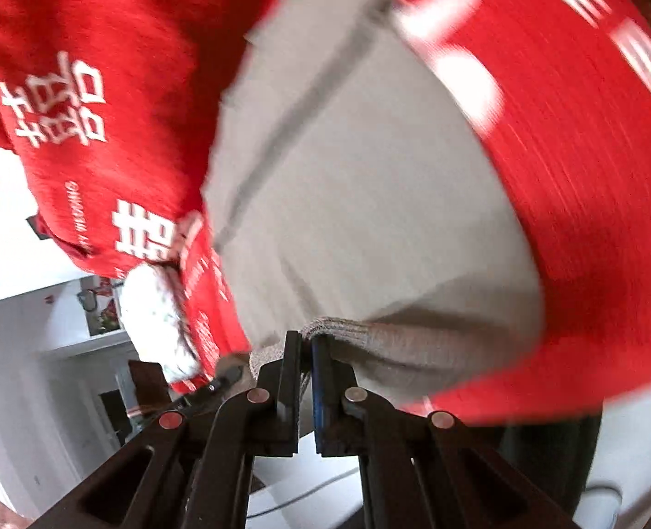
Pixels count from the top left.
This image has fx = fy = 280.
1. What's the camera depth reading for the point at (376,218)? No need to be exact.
I'd say 15 cm.
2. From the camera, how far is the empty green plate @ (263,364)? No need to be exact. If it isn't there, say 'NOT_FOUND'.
NOT_FOUND
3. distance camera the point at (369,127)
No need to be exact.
It's 14 cm away.
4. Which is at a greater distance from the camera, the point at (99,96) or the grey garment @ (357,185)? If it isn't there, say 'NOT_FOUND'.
It would be the point at (99,96).
